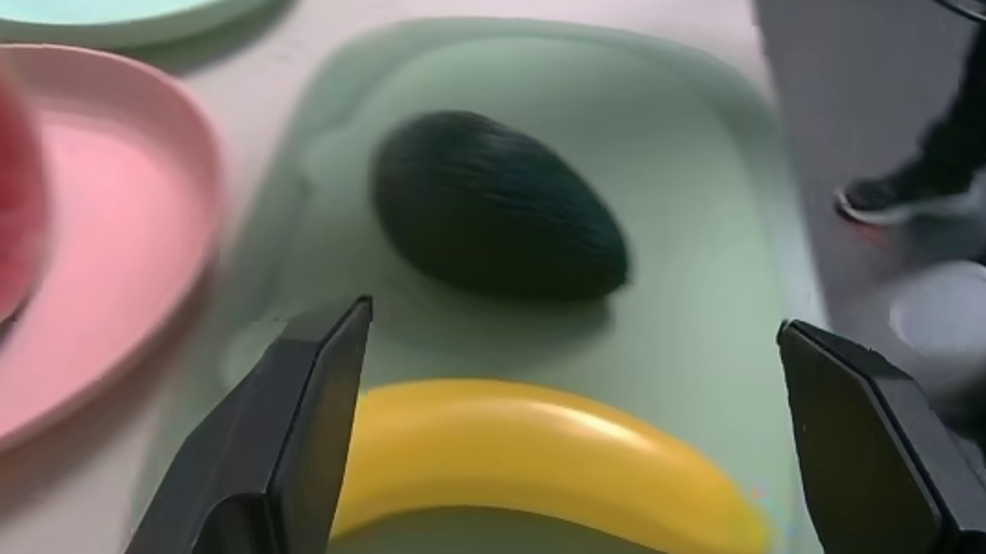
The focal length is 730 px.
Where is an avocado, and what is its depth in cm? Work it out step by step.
Pixel: (480, 207)
Opposite edges: (375, 166), (628, 260)
Span in pixels = √((628 − 375)² + (260 − 166)²) = 270 px
Real span ≈ 7.8 cm
Depth = focal length × real span ÷ span in pixels = 730 × 7.8 ÷ 270 = 21.1 cm
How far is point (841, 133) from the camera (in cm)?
143.6
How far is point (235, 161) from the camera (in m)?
0.28
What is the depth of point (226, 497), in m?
0.08
